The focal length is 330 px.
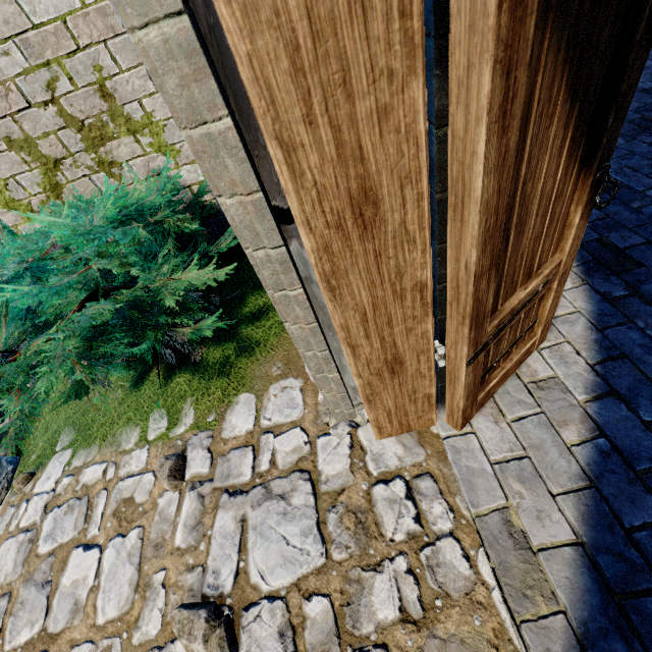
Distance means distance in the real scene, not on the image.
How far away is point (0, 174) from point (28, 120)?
2.04 ft

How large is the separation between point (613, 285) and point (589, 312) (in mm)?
297

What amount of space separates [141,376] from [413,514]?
2541 mm

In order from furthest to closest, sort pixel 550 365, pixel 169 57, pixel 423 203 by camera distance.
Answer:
pixel 550 365, pixel 423 203, pixel 169 57

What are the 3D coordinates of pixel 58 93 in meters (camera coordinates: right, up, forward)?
(-2.14, 1.86, 2.61)

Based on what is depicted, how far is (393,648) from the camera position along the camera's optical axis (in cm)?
132

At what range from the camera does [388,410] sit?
5.42 feet

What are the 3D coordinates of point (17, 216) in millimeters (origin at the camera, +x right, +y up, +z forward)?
(-3037, 1079, 3213)

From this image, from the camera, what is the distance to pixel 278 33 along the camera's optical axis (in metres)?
0.59

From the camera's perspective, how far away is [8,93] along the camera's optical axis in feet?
8.42

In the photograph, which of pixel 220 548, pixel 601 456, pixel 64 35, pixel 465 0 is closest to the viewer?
pixel 465 0

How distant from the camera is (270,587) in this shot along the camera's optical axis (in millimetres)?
1567

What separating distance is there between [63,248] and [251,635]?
2939 mm

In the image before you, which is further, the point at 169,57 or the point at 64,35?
the point at 64,35

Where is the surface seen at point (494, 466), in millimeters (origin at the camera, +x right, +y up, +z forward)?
(844, -702, 1633)

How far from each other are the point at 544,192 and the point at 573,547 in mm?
1432

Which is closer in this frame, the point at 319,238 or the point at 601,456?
the point at 319,238

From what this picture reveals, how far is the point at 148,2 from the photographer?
0.63m

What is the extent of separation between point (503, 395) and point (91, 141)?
12.5 feet

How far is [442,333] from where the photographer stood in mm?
1458

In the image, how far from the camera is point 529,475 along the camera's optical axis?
5.15ft

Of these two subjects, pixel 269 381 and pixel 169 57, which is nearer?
pixel 169 57

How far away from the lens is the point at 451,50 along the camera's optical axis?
634 millimetres
